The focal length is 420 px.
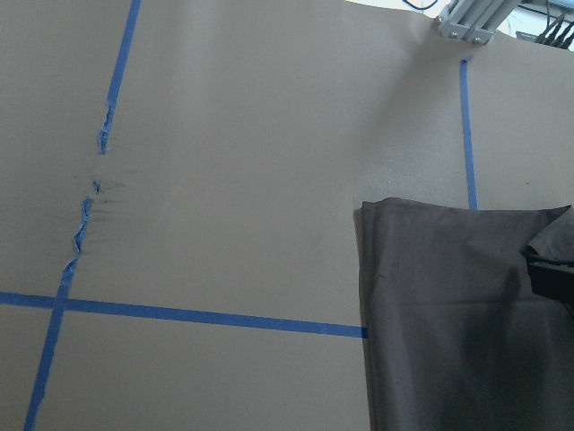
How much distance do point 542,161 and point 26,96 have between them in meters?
0.579

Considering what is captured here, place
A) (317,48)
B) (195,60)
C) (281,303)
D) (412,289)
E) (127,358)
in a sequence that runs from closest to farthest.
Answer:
1. (127,358)
2. (281,303)
3. (412,289)
4. (195,60)
5. (317,48)

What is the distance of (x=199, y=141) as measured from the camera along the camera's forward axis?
1.413ft

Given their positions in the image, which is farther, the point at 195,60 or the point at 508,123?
the point at 508,123

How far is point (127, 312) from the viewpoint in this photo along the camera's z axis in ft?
1.202

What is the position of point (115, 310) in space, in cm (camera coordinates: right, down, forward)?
(-15.1, 8.1, 36.5)

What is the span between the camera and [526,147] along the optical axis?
1.670ft

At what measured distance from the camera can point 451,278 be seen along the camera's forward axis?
1.416 ft

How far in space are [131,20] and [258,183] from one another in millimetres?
236

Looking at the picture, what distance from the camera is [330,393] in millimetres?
376

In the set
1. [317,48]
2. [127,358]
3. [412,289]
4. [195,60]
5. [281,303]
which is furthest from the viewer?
[317,48]

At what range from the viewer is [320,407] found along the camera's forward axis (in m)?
0.370

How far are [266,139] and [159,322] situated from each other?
0.698 feet

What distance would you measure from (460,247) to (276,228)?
0.199 metres

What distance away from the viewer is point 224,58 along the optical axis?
46.8 cm

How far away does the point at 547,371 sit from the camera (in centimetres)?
41.9

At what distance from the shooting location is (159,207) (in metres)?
0.401

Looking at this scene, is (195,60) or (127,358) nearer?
(127,358)

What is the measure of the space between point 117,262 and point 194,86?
0.202 m

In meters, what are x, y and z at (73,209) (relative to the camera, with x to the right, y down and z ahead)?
(-0.198, -0.008, 0.386)

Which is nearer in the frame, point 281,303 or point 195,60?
point 281,303

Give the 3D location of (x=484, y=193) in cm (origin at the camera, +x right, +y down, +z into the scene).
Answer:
(22.5, -2.8, 47.6)

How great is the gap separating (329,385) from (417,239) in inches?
6.81
